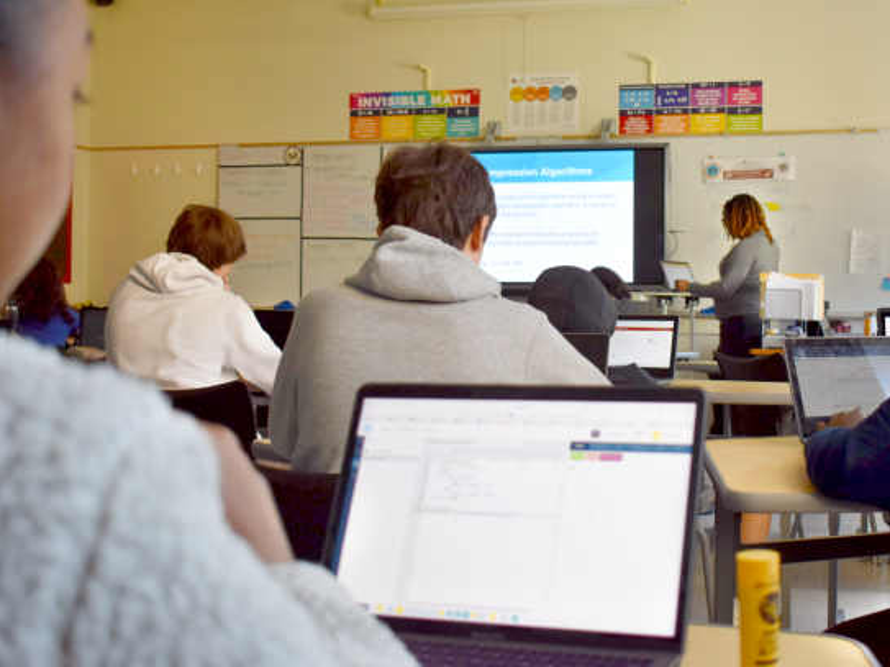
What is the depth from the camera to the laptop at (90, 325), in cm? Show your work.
Opposite edges: (92, 305), (89, 347)
Actual size parallel to the image plane: about 22.2 cm
Size in the image = sqrt((92 - 89)^2 + (347 - 305)^2) = 42 px
Focal length: about 880 px
Depth = focal length * actual size / size in the image = 880 * 22.2 / 42 = 465.1 cm
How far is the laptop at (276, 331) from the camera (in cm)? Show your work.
Opposite edges: (280, 309), (280, 350)
Actual size parallel to the image plane: about 16.4 cm
Size in the image = 350 - 309 = 41 px
Depth = focal length * actual size / size in the image = 880 * 16.4 / 41 = 352.0 cm
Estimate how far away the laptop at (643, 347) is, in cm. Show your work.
Opposite edges: (609, 347), (676, 347)
Actual size parallel to the image plane: about 28.3 cm
Size in the image = 676 - 609 = 67 px
Depth = focal length * actual size / size in the image = 880 * 28.3 / 67 = 371.7 cm
